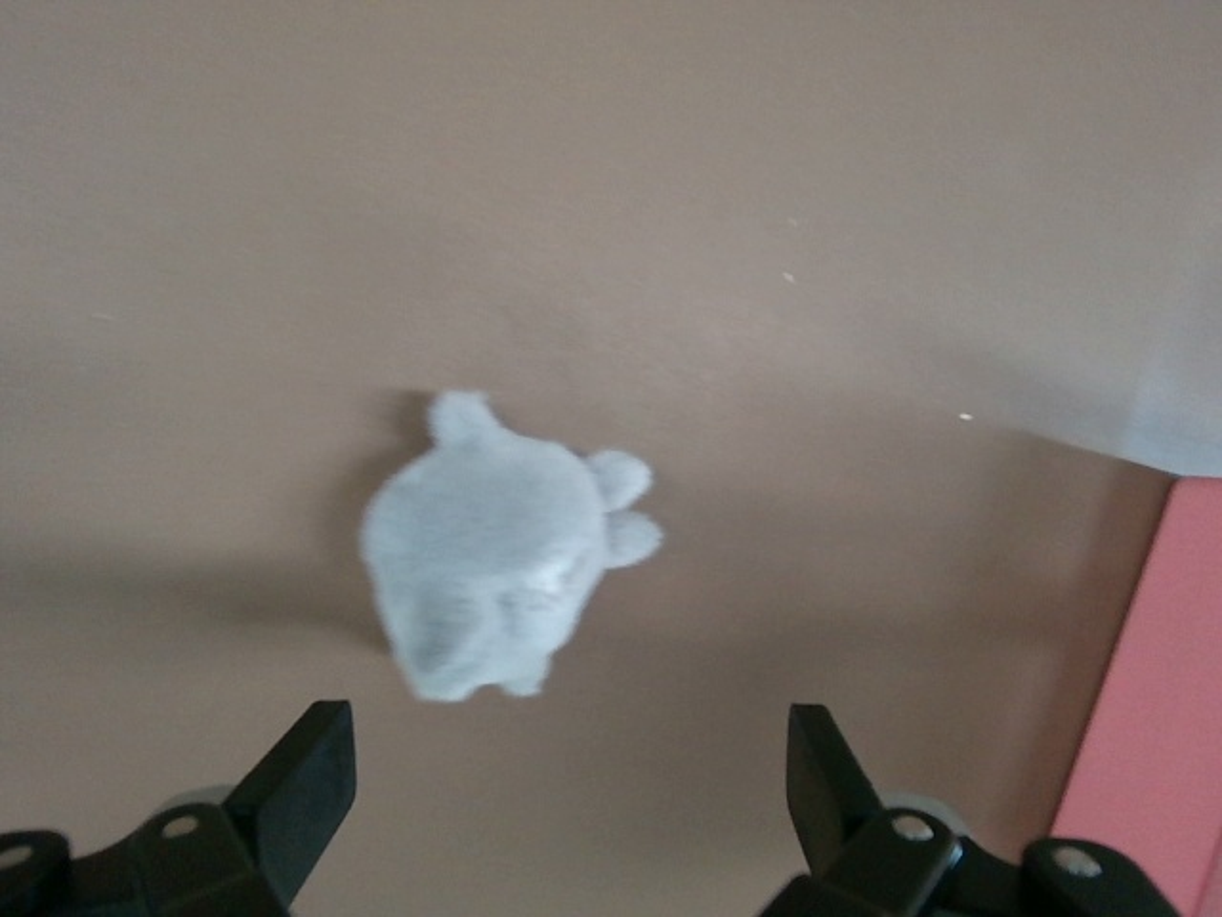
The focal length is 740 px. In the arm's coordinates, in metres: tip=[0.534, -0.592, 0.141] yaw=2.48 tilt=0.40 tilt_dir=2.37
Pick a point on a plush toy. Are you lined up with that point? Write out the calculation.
Plush toy: pixel (489, 539)
Where the gripper would land: (499, 647)
Offset right in the image ≈ 0.001 m
Offset up in the image ≈ 0.031 m
Image right, in the arm's axes = (cos(yaw), sin(yaw)) = (cos(2.48), sin(2.48)) = (-0.789, 0.614)
Image up, in the arm's axes = (-sin(yaw), cos(yaw)) = (-0.614, -0.789)
Move = offset right * image right + offset up * image up = 0.001 * (-0.789, 0.614) + 0.031 * (-0.614, -0.789) = (-0.020, -0.024) m
Goal = tip + move = (0.534, -0.592) + (-0.020, -0.024) = (0.514, -0.616) m
Distance to move = sqrt((-0.020)^2 + (-0.024)^2) = 0.031 m
Lined up (within 0.02 m)? 0.031 >= 0.02, so no
